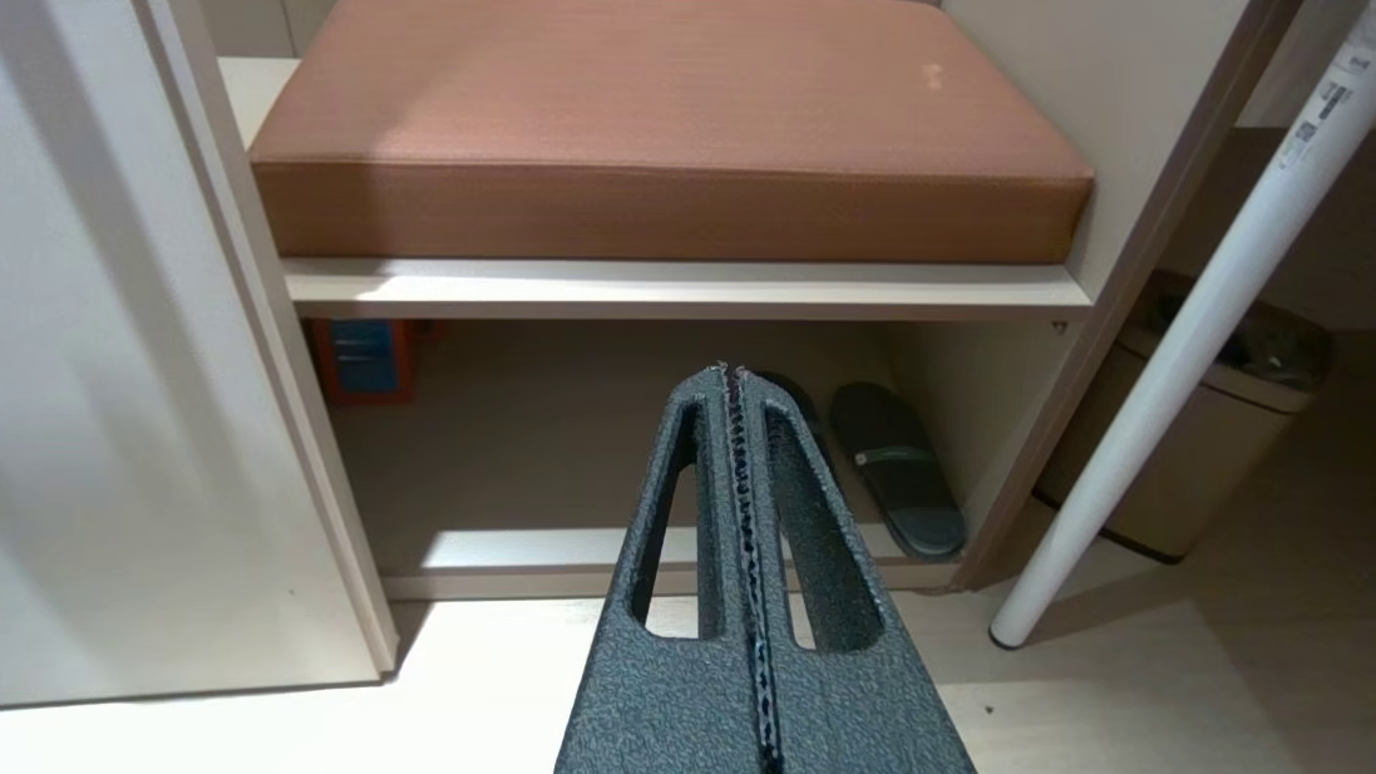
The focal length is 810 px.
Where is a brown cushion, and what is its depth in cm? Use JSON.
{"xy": [514, 121], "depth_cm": 67.4}
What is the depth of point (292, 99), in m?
0.689
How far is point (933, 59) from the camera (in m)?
0.827
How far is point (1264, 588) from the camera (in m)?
1.031
